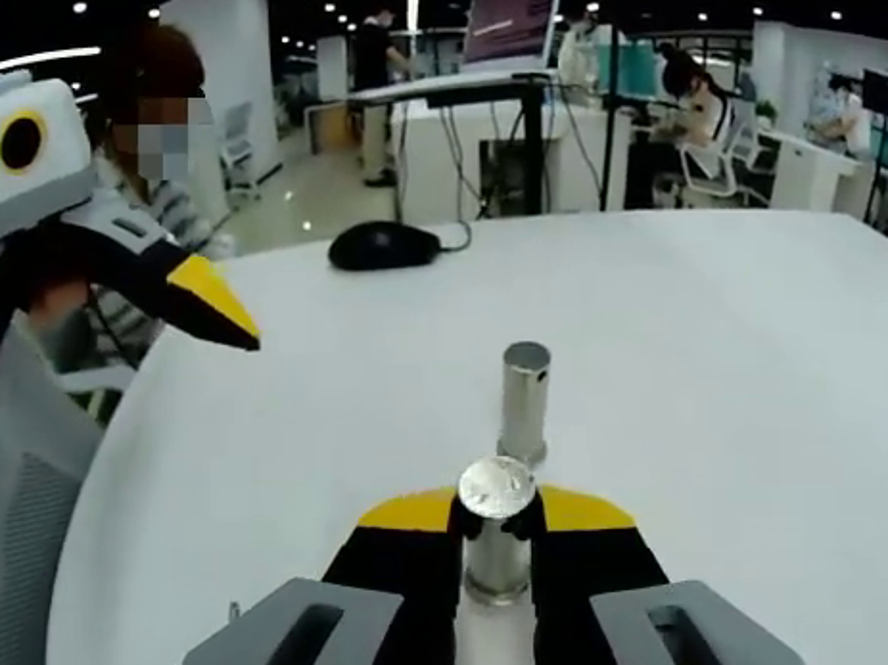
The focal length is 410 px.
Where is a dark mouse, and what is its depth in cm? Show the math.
Position in the image: (371, 246)
Edges: (330, 245), (440, 245)
Apparent size = 440 - 330 = 110 px
Physical size ≈ 10.7 cm
Distance = focal length * physical size / apparent size = 410 * 10.7 / 110 = 39.9 cm
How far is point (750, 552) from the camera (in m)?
0.132
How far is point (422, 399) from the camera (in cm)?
23.0
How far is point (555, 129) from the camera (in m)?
1.791
